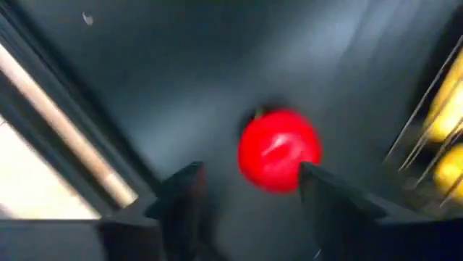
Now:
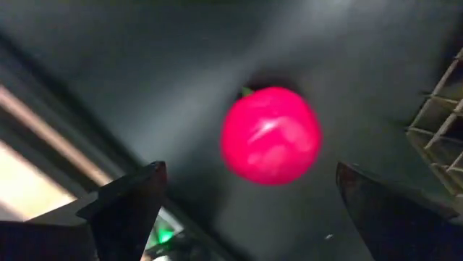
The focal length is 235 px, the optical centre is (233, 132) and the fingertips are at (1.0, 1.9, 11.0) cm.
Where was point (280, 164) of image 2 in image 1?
[288, 174]
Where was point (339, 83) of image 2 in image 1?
[334, 111]
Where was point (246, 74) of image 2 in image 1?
[256, 98]
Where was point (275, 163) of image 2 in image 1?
[284, 173]
